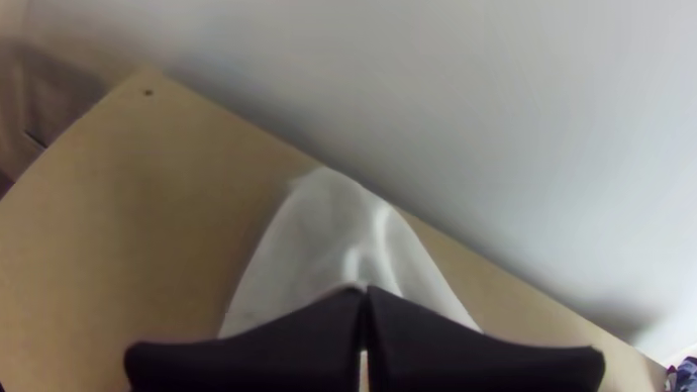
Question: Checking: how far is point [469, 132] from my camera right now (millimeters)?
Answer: 351mm.

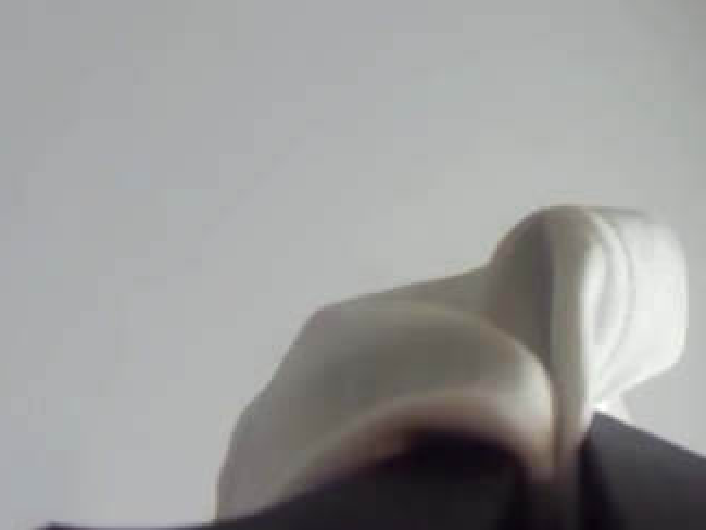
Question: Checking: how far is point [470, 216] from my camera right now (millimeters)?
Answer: 694mm.

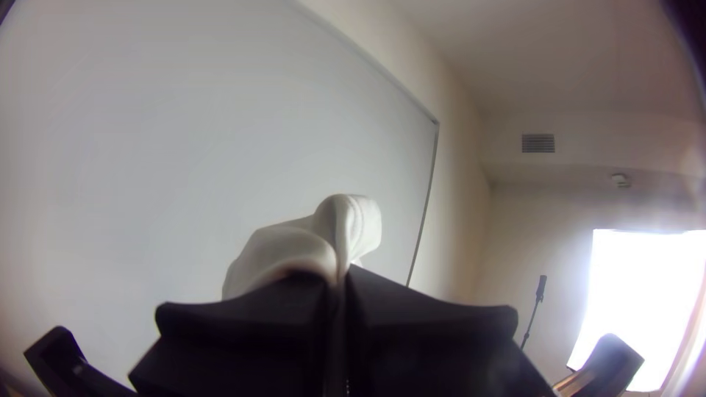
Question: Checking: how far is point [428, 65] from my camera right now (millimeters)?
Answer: 1075mm.

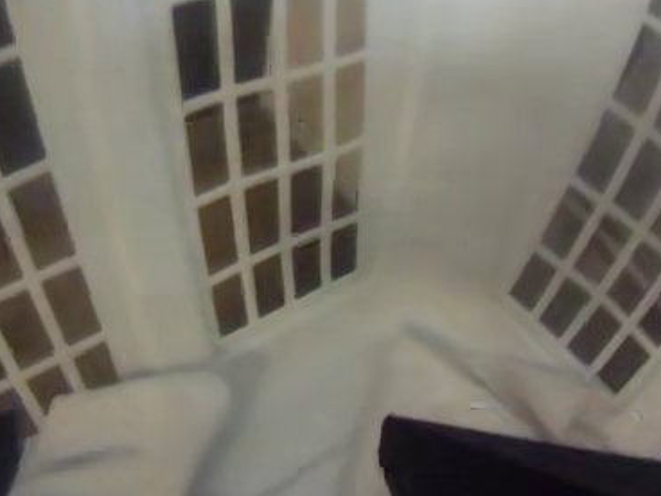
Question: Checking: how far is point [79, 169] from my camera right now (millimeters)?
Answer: 184mm.

